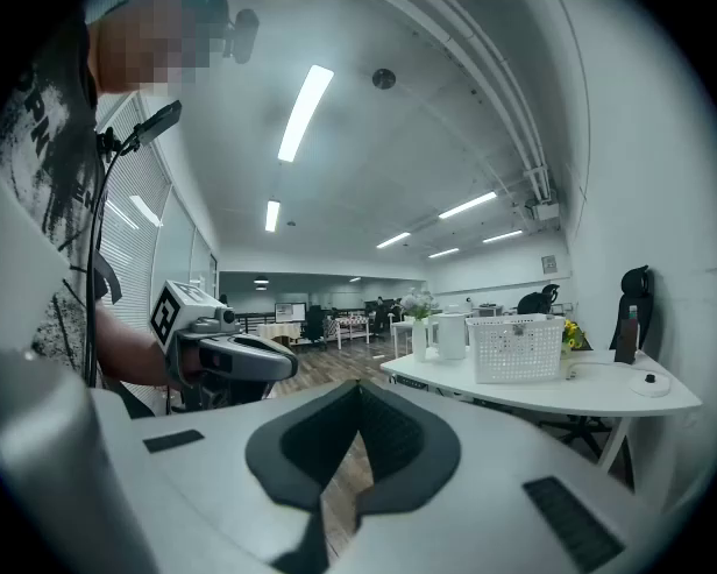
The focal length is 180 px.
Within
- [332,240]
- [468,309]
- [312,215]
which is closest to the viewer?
[468,309]

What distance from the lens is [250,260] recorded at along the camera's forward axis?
4407 mm

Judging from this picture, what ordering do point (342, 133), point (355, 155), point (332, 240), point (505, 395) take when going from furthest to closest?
point (332, 240) → point (355, 155) → point (342, 133) → point (505, 395)

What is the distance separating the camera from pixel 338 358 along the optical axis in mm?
3600

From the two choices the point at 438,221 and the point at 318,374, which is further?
the point at 438,221

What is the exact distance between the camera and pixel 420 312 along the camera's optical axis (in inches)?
32.57

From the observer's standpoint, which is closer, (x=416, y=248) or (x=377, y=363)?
(x=377, y=363)

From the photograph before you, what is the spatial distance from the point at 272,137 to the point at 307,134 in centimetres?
56.7

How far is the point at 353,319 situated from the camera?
4835 millimetres

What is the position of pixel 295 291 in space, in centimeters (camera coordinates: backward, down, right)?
(-561.5, 14.8, -209.3)

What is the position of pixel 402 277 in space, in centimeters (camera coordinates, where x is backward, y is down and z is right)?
(-675.8, -36.7, 170.4)

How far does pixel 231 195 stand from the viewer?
327.9cm

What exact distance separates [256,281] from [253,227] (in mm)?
1668

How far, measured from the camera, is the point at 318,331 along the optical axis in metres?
4.751

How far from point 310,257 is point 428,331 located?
15.986 ft

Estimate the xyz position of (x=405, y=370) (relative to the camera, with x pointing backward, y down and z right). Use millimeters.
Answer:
(-751, 387, 219)

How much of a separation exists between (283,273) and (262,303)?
1.339m

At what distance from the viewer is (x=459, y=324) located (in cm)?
82.3

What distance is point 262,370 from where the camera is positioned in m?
0.150

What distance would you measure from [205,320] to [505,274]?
7189 mm

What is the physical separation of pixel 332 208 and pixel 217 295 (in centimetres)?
373.5

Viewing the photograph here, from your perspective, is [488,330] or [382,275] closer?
[488,330]

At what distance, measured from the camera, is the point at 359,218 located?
5017 millimetres
